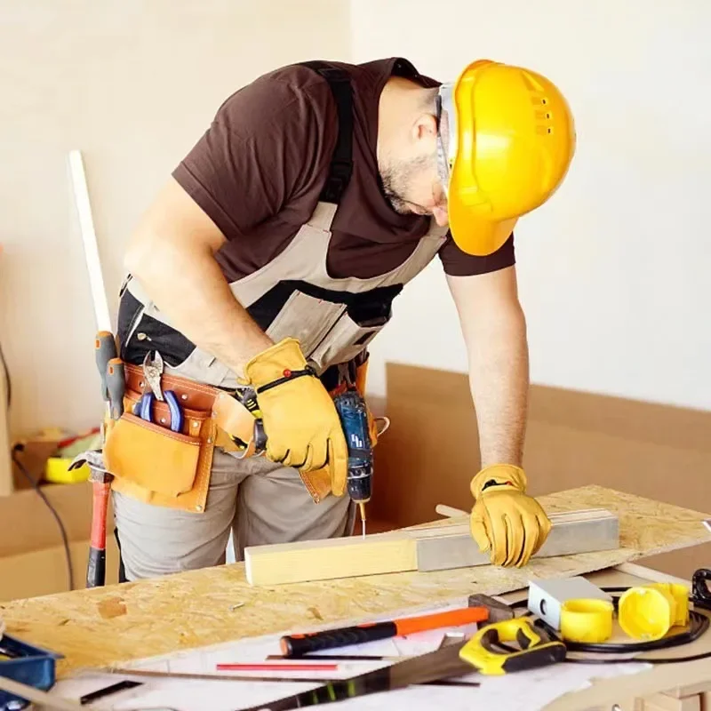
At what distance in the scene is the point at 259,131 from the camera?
1.67 m

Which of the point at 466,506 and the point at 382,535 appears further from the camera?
the point at 466,506

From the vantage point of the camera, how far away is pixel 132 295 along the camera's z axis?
6.83ft

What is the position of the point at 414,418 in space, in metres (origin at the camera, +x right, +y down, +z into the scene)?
(0.23, 0.24, 3.88)

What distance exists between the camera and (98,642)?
1422 mm

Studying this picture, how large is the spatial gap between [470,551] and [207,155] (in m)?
0.81

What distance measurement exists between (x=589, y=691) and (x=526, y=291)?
2241 mm

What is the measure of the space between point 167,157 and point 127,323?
72.1 inches

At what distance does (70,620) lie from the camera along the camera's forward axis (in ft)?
4.92

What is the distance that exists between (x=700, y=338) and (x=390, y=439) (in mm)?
1458

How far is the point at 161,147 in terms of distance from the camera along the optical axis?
12.4 ft

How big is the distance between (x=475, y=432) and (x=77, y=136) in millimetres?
1775

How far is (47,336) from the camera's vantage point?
3578mm

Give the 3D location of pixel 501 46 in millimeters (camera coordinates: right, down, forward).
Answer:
(496, -1048, 3406)

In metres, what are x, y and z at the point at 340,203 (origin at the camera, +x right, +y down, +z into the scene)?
(-0.03, -0.28, 1.87)

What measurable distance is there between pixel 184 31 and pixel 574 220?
65.3 inches

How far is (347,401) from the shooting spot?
1717 mm

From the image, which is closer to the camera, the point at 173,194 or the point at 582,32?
the point at 173,194

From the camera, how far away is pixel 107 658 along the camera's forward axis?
137 cm

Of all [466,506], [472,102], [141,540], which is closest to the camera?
[472,102]

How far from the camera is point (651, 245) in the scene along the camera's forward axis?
9.73 feet

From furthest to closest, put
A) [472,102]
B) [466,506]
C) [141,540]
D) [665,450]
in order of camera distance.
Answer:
[466,506] > [665,450] > [141,540] > [472,102]

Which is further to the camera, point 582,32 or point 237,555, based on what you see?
point 582,32
